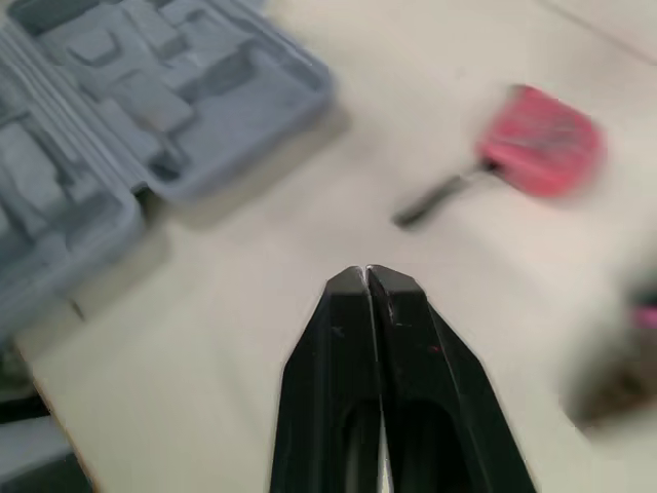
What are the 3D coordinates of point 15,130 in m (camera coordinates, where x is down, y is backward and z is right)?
(-0.065, -0.220, -0.174)

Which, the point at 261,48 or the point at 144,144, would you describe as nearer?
the point at 144,144

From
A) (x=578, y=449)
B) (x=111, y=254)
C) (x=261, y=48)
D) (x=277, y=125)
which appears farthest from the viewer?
(x=261, y=48)

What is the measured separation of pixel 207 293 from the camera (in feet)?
0.618

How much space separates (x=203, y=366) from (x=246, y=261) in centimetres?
5.2

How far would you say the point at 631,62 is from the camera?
258 mm

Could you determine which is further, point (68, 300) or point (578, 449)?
point (68, 300)

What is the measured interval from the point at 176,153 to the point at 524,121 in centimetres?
19.0

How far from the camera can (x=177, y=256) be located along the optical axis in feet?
0.643

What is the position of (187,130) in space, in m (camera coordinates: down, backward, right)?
(-0.065, -0.222, -0.079)

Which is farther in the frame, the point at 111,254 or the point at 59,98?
the point at 59,98

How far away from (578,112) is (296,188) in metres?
0.162

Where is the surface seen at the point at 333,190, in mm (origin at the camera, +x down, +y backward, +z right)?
(-30, -212, 2)

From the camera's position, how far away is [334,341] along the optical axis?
0.216ft

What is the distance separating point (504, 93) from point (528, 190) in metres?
0.072

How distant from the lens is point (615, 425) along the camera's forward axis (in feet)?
0.525

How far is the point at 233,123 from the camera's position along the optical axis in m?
0.226

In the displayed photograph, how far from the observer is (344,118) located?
9.16 inches

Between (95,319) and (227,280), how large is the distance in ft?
0.201

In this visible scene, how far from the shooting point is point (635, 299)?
0.187m

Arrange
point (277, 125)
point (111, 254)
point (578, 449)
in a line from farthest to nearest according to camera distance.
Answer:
point (277, 125)
point (111, 254)
point (578, 449)

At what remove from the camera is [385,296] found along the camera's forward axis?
7.6 cm

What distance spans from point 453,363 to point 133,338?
0.159m
